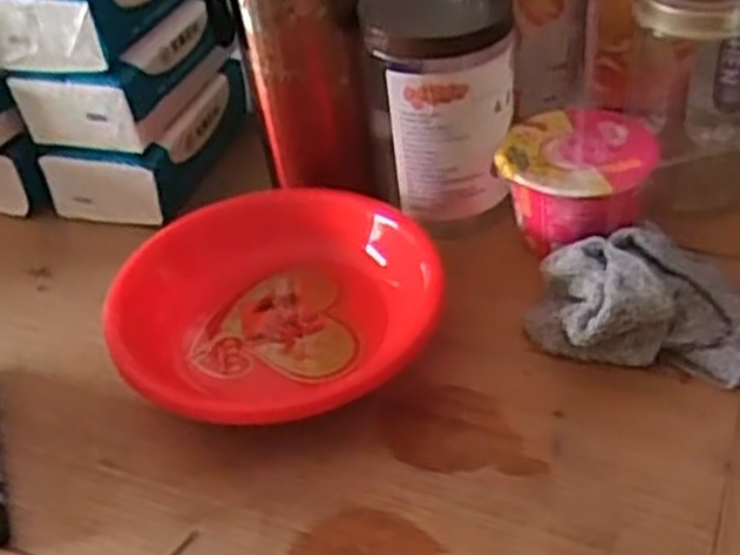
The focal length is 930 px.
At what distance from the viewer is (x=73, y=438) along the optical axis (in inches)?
21.17

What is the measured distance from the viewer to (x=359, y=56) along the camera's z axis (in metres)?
0.603

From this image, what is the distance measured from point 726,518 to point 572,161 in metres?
0.238

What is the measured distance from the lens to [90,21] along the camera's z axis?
0.585m

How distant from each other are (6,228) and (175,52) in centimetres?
18.3

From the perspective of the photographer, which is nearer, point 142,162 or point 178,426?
point 178,426

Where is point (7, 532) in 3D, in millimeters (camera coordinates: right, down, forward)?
(-181, 128, 482)

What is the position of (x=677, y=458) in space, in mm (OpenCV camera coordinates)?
(162, 95, 479)

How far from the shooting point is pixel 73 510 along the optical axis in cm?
50.0

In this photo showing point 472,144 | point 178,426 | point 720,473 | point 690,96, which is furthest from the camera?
point 690,96

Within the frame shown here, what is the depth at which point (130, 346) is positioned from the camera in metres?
0.518

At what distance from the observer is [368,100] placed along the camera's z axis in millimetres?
627

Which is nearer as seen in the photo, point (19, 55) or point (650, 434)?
point (650, 434)

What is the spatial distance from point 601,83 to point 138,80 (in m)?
0.340

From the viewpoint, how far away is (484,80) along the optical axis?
1.855ft

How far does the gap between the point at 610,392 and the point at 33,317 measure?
0.369m

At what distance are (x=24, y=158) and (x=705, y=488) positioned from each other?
0.501 meters

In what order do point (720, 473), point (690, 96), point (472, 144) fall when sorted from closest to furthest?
point (720, 473) → point (472, 144) → point (690, 96)

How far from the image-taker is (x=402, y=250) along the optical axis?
563 mm

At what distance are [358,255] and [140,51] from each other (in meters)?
0.206

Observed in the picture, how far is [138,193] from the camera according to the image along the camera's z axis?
0.660 m

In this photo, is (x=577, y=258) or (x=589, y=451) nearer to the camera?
(x=589, y=451)

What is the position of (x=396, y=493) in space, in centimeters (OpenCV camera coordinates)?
(1.5, 11.2, 48.1)
